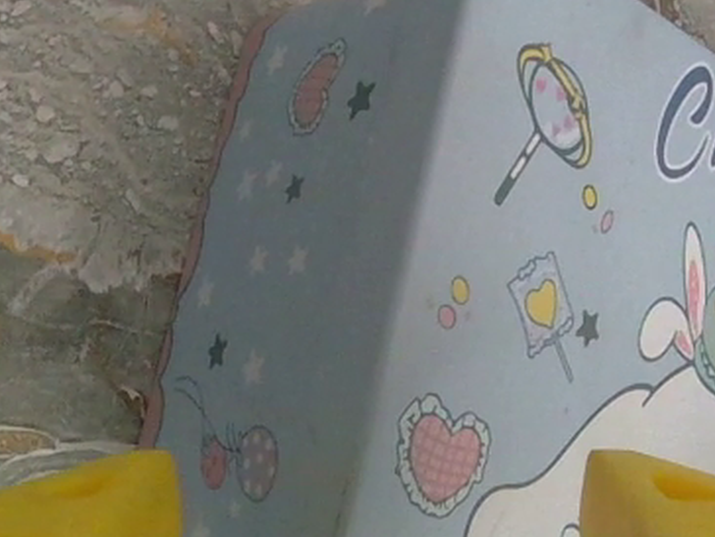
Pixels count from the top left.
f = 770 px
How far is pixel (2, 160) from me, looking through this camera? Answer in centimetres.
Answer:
14.2 cm
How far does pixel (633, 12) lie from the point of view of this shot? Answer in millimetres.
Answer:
126 mm
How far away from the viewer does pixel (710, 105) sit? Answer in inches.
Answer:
5.6 in
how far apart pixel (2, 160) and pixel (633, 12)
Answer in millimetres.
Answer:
116 mm
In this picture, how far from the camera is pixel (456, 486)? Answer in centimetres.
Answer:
11.5 cm
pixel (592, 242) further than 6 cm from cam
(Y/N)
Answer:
Y
